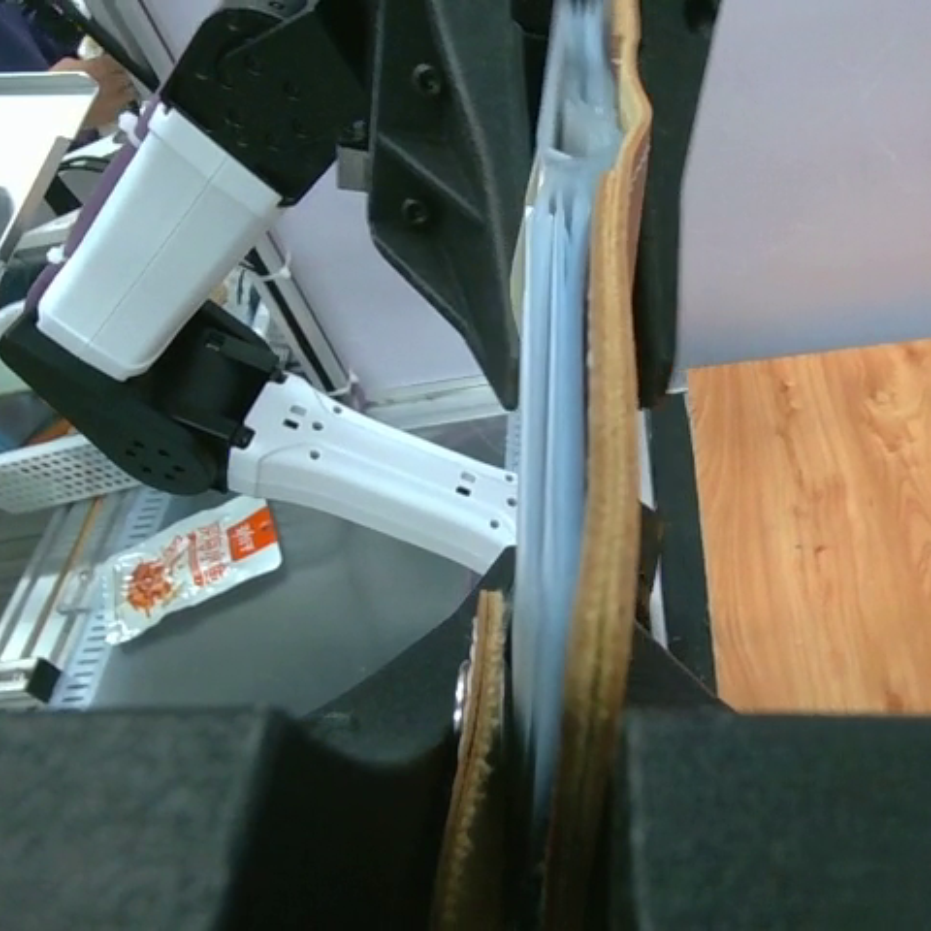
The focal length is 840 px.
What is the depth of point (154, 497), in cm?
80.4
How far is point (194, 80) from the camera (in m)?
0.283
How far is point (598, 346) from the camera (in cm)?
8.2
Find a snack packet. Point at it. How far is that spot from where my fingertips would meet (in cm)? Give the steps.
Where the fingertips would meet: at (554, 571), depth ≈ 14.9 cm
Snack packet: at (192, 567), depth ≈ 72.7 cm
Ahead = object depth - fingertip depth = 72.7 - 14.9 = 57.8 cm
Right of the fingertips ≈ -33.9 cm
Down from the fingertips ≈ 7.4 cm
Straight-line distance = sqrt(ahead^2 + right^2 + down^2) = sqrt(57.8^2 + (-33.9)^2 + 7.4^2) = 67.4 cm
